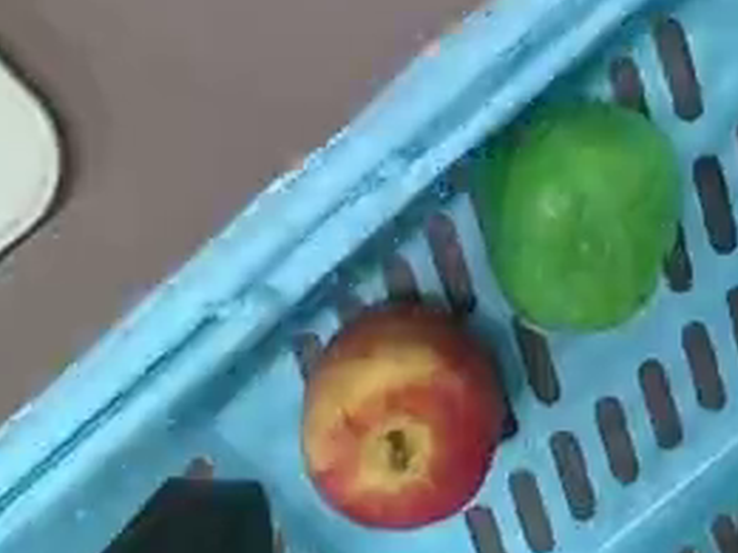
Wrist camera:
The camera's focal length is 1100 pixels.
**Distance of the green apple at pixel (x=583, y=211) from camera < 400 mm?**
Yes.

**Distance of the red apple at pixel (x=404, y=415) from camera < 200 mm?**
No.

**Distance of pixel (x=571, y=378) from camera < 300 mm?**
No.

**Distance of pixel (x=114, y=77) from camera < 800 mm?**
Yes.

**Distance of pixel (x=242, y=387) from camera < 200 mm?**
No.

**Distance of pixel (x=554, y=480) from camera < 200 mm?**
No.

